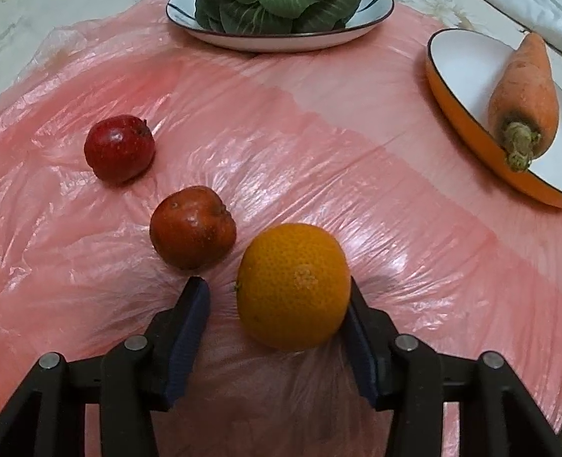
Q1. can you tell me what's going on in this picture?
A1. a dark two-fingered gripper is around an orange citrus fruit on a pinkish plastic sheet, with two small reddish round fruits nearby and a carrot and some leafy greens in dishes further back.

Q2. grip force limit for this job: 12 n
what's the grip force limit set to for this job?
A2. the grip force limit is 12 n.

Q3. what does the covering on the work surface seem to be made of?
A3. it looks like thin, wrinkled plastic sheeting.

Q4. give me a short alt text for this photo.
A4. black gripper fingers around an orange fruit on a pink plastic sheet, with other produce nearby.

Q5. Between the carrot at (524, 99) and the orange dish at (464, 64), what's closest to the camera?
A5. the carrot

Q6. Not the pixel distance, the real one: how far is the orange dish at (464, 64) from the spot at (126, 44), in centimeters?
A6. 27.0 centimetres

